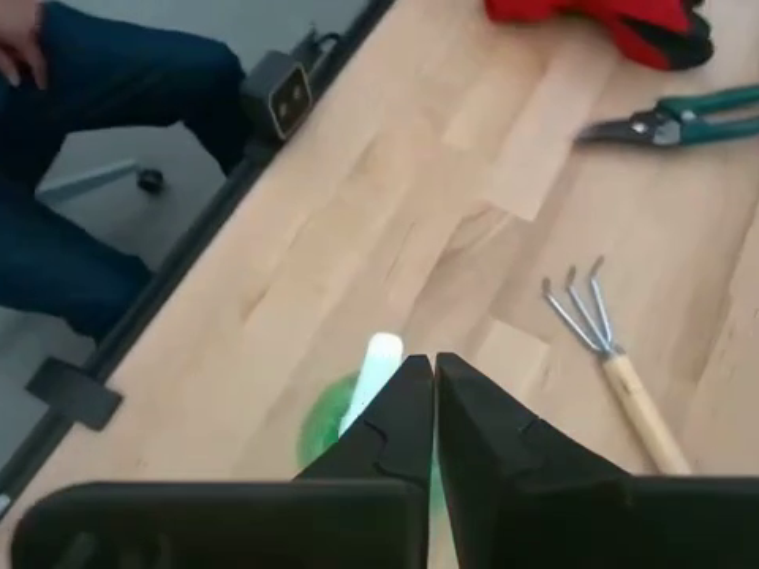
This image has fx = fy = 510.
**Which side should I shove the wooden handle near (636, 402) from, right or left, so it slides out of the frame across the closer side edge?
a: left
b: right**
a

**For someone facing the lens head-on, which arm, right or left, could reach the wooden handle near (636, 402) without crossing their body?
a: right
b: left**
b

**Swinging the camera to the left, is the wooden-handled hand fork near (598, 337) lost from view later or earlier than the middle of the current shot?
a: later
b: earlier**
b

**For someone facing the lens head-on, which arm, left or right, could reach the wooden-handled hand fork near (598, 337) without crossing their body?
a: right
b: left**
b

